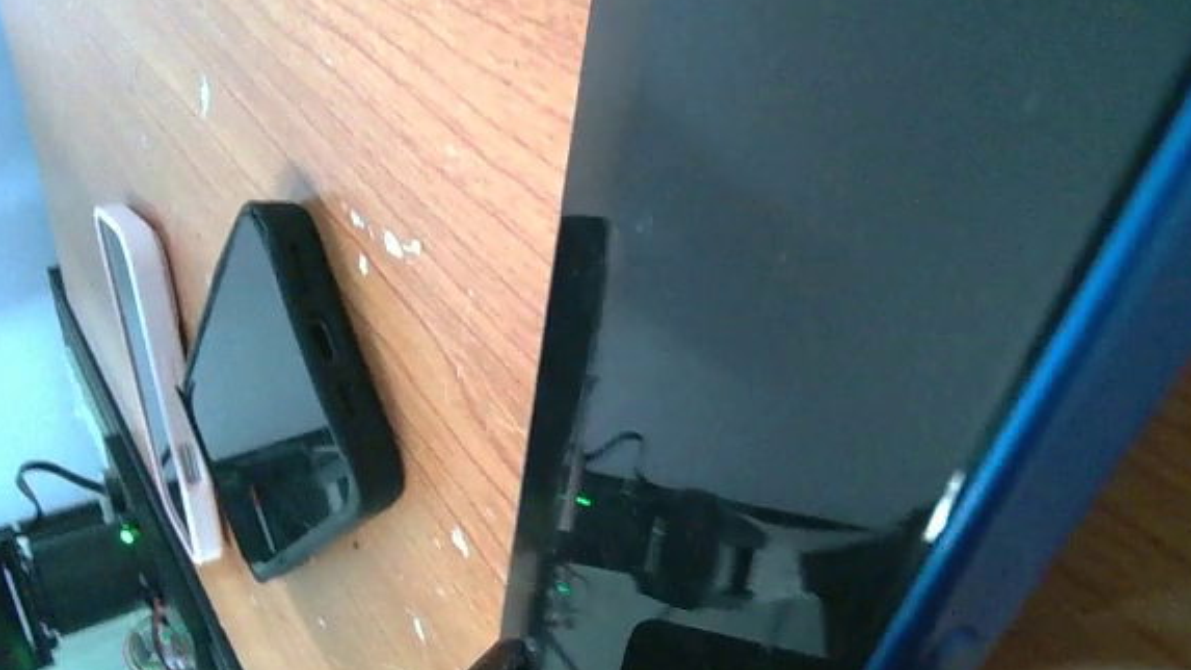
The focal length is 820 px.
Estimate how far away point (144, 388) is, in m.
0.36
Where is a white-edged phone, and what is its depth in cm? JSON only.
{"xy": [127, 242], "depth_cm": 30.0}
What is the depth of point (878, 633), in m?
0.06
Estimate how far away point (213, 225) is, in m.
0.25
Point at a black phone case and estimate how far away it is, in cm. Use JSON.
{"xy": [285, 227], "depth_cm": 17.5}
